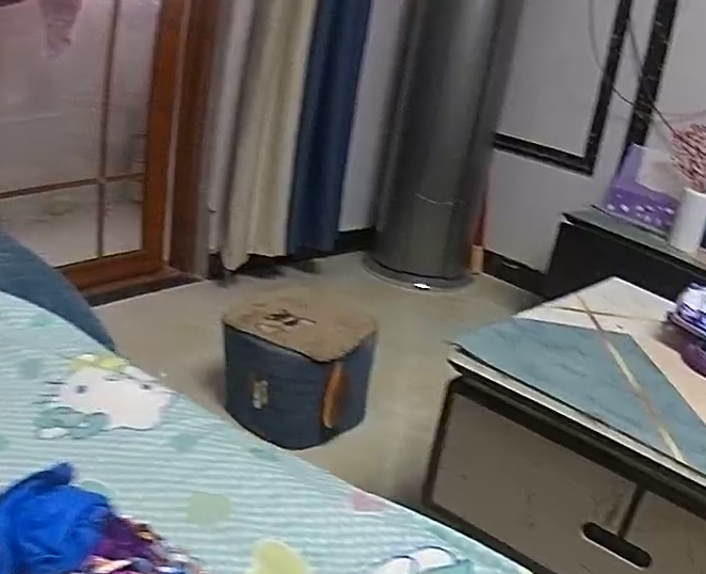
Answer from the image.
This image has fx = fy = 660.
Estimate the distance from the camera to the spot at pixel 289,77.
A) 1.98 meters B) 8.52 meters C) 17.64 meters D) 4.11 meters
A) 1.98 meters
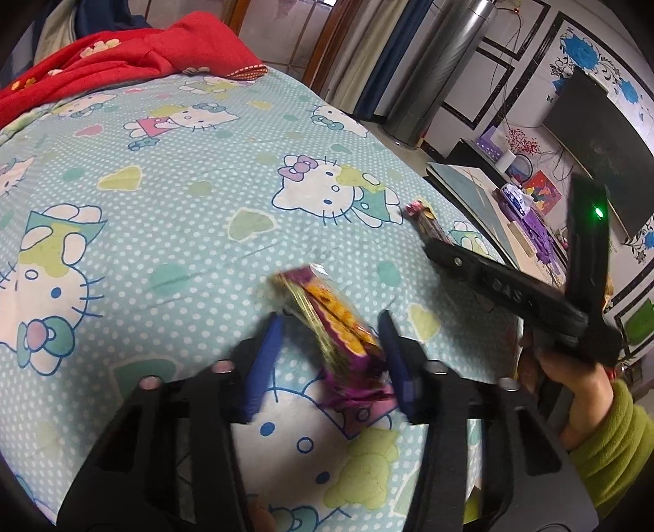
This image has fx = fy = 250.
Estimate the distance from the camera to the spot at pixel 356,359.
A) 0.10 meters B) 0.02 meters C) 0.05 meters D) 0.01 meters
A) 0.10 meters
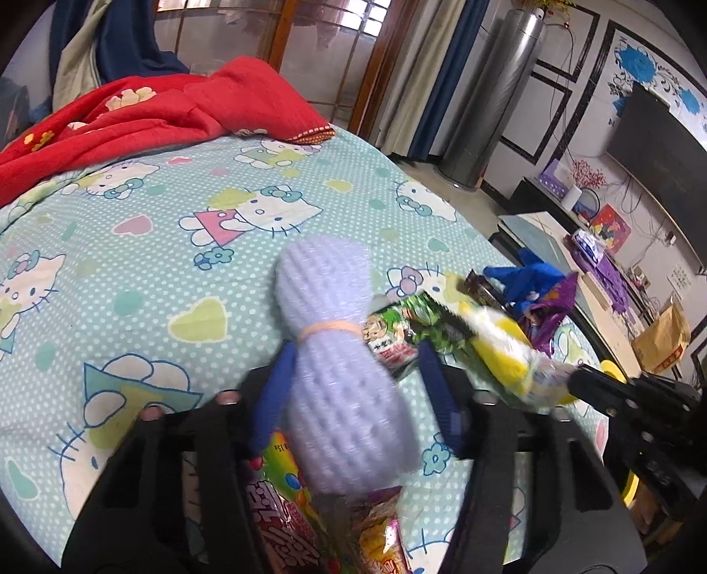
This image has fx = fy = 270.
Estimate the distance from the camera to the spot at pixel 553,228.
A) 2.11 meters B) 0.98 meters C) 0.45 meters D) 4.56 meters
B) 0.98 meters
